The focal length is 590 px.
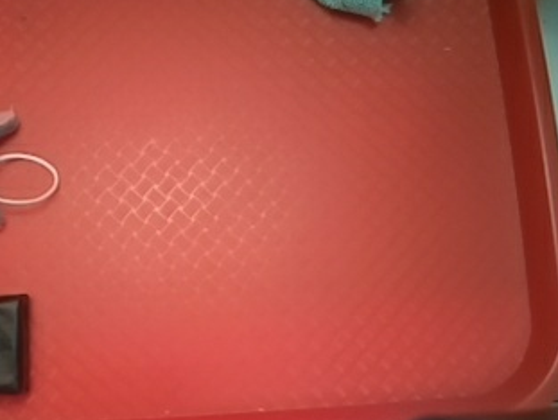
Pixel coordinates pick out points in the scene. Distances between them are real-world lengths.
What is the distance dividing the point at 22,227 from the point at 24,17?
0.389 feet

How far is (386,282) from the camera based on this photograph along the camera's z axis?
32.7 centimetres

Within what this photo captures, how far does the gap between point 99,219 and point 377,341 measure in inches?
6.32

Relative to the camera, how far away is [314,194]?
330mm

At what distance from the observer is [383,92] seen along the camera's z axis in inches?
13.83

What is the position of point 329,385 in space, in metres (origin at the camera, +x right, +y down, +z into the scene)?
(0.027, 0.090, 0.309)

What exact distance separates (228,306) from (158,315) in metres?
0.037

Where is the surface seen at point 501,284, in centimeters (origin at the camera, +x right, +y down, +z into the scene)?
(12.1, 4.0, 34.0)

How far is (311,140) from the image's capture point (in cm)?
33.7

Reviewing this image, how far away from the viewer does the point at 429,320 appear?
0.327 metres

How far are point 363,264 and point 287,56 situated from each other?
0.400 feet

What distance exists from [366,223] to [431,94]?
8.4 cm

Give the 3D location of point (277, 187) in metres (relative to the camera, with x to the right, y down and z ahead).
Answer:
(-0.001, -0.012, 0.327)

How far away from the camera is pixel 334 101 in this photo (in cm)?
34.5

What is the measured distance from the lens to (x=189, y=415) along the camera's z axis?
0.291 metres

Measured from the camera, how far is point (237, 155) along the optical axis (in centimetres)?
32.7

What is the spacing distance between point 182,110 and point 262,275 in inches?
3.91

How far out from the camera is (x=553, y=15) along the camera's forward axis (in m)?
0.387
